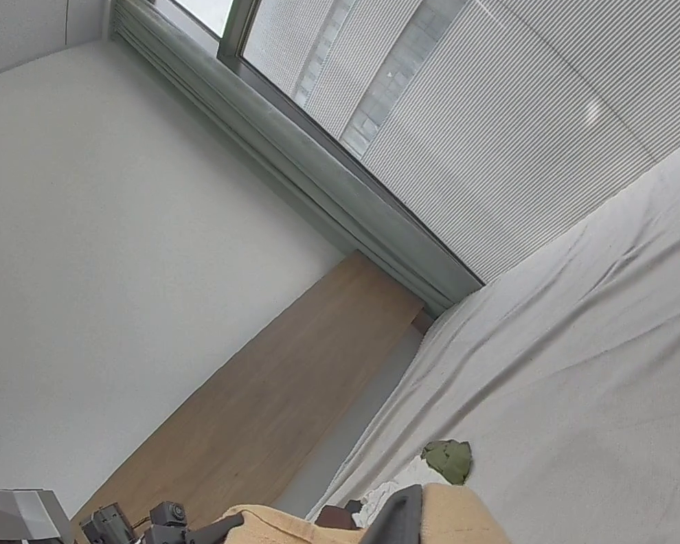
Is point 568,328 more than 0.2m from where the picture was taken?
Yep.
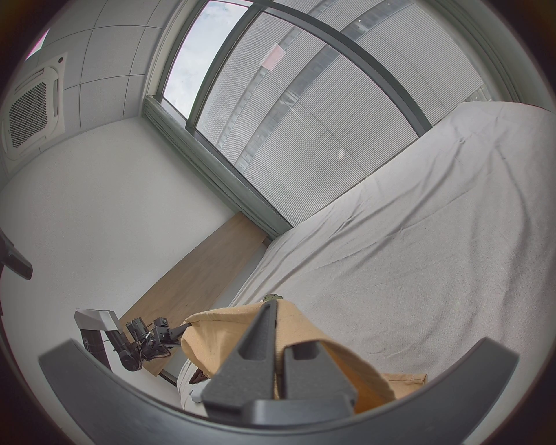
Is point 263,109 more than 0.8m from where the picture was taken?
Yep.
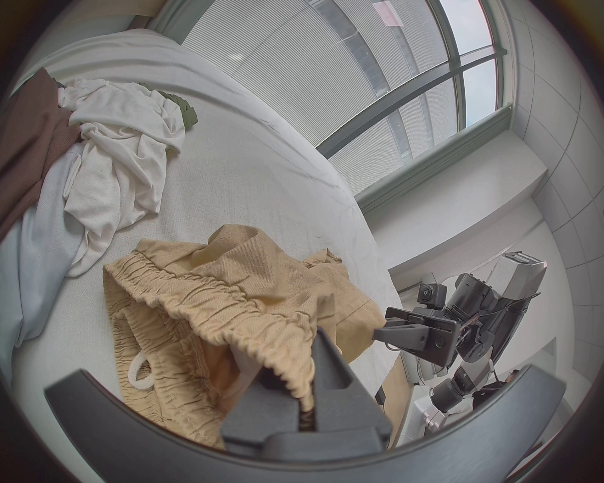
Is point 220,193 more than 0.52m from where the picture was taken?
Nope.
